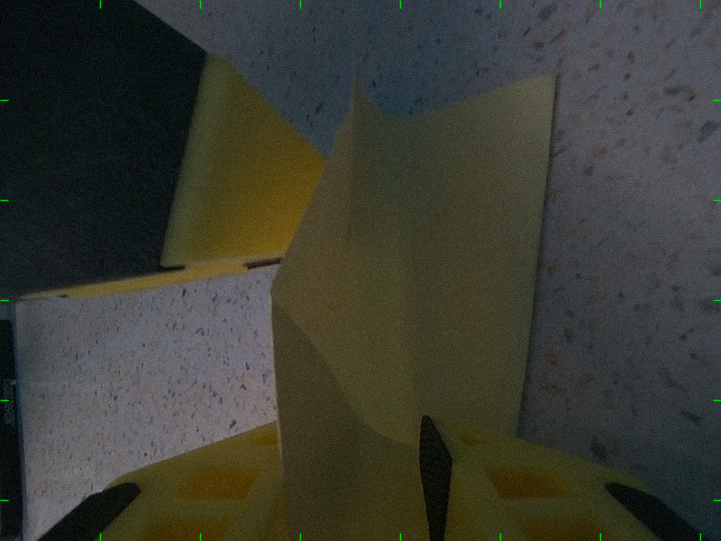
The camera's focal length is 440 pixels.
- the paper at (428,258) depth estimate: 122 mm
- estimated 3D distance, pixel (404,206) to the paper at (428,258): 18 mm
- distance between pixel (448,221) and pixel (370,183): 27 mm
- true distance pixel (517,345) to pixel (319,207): 56 mm
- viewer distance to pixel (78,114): 67 mm
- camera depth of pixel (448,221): 121 mm
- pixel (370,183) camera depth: 131 mm
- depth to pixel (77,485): 235 mm
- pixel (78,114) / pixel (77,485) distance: 243 mm
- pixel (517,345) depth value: 103 mm
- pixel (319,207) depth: 92 mm
